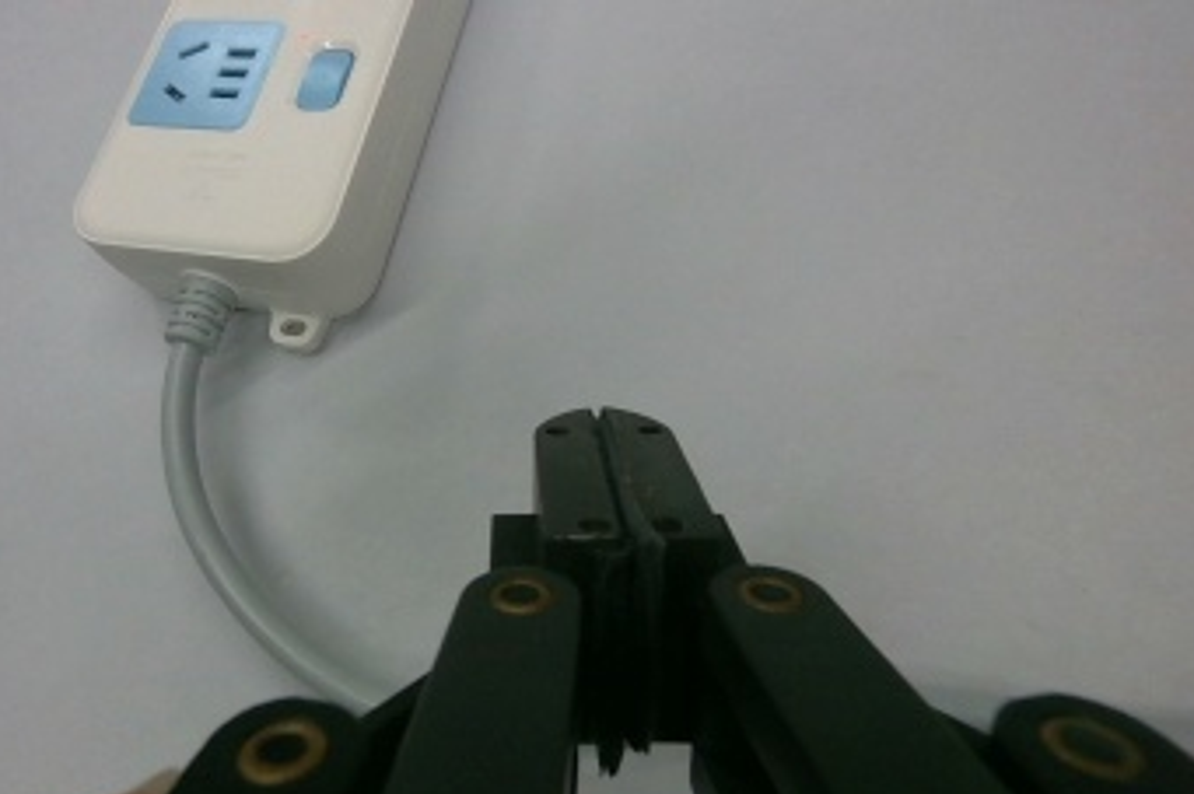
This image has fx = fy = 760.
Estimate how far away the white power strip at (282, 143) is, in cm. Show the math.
Real size: about 7.3 cm
Endpoints: (129, 94), (409, 185)
Size in the image = sqrt((409 - 129)^2 + (185 - 94)^2) = 294 px
Depth = focal length * real size / size in the image = 760 * 7.3 / 294 = 18.9 cm
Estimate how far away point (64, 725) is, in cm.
16.5
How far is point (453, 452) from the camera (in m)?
0.172
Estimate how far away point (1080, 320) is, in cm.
15.9
